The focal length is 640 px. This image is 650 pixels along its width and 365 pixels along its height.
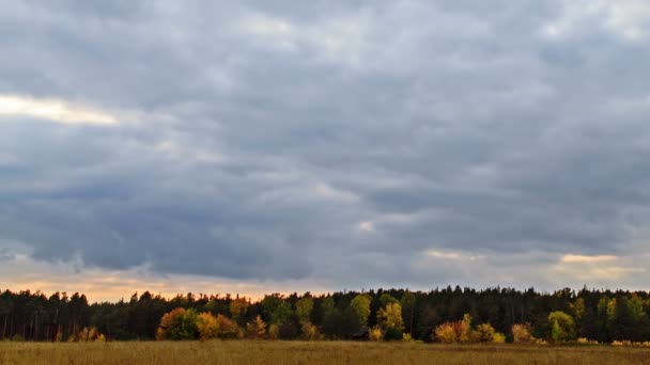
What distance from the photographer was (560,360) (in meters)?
38.2

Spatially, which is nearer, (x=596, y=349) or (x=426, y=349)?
(x=426, y=349)

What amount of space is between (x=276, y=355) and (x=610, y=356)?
24.7m

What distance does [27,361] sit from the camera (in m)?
25.9

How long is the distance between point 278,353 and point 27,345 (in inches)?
725

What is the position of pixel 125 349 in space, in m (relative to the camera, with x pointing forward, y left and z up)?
(35.91, 11.15, -9.36)

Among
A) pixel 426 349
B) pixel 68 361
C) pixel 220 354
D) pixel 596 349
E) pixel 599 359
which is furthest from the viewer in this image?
pixel 596 349

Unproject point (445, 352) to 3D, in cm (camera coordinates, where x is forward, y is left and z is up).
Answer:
(4434, -831, -1178)

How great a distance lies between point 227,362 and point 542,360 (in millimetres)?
20390

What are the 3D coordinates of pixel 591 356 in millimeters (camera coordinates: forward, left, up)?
(42469, -17641, -11560)

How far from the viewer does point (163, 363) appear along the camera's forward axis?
26109 millimetres

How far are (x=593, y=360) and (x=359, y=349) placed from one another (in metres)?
18.7

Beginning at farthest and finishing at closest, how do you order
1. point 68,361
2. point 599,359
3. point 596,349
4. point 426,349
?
point 596,349, point 426,349, point 599,359, point 68,361

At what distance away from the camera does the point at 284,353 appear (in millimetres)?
37750

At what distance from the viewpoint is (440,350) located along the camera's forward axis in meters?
51.7

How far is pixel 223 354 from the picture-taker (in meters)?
31.1

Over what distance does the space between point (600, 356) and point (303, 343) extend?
35.0 m

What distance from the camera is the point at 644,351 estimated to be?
60.8 metres

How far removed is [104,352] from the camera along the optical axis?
108ft

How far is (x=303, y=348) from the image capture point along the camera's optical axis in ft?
170

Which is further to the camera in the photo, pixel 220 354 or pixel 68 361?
pixel 220 354

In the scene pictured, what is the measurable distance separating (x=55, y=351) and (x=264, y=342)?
40.7 meters

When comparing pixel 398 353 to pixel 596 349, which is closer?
pixel 398 353
